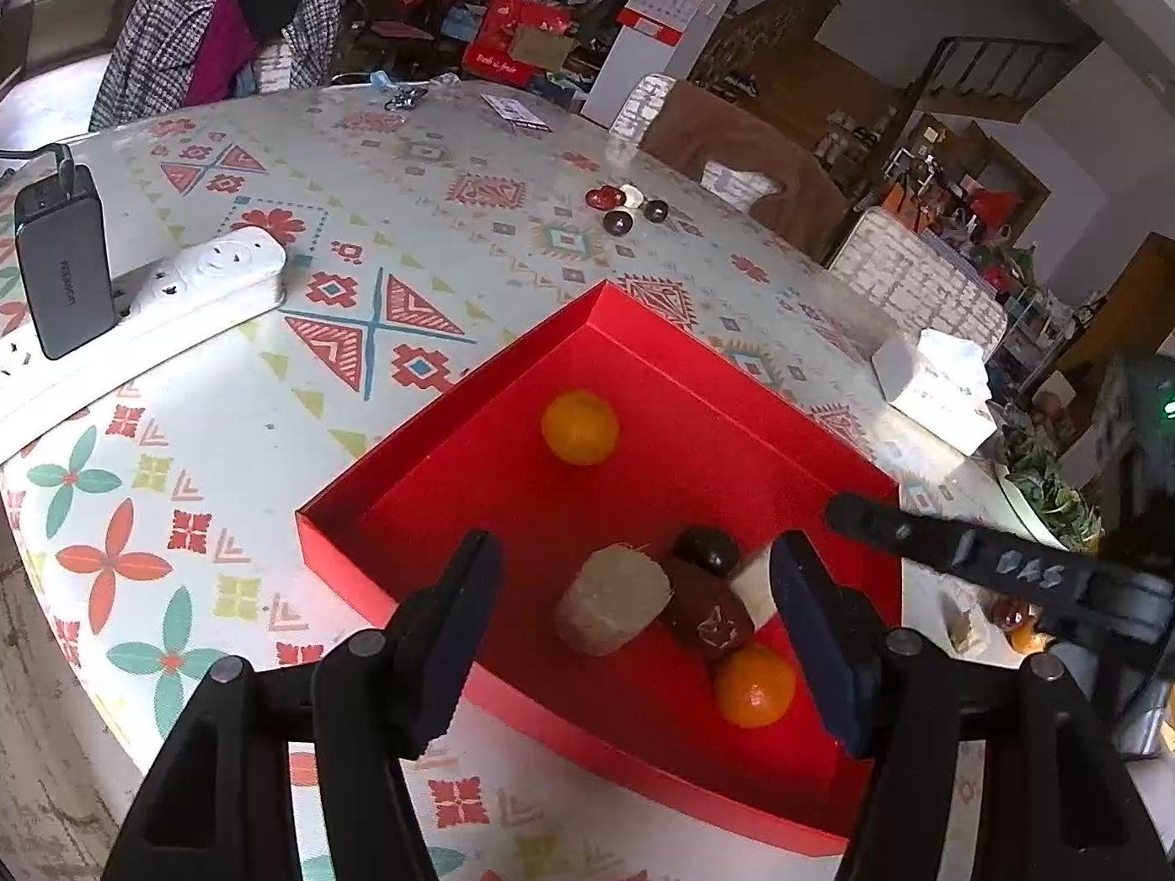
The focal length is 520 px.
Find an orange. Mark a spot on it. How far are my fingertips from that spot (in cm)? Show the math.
Where the fingertips would meet: at (635, 537), depth ~ 13.1 cm
Orange: at (579, 425), depth ~ 22.7 cm
Ahead = object depth - fingertip depth = 22.7 - 13.1 = 9.6 cm
Right of the fingertips ~ -2.5 cm
Down from the fingertips ~ -2.5 cm
Total distance = sqrt(ahead**2 + right**2 + down**2) = sqrt(9.6**2 + (-2.5)**2 + (-2.5)**2) = 10.2 cm
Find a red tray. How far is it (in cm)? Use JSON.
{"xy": [715, 448], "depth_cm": 30.4}
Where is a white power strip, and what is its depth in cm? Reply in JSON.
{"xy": [200, 277], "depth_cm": 17.9}
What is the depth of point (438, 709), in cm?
6.7
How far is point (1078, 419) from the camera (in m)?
2.57
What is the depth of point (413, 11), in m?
2.42
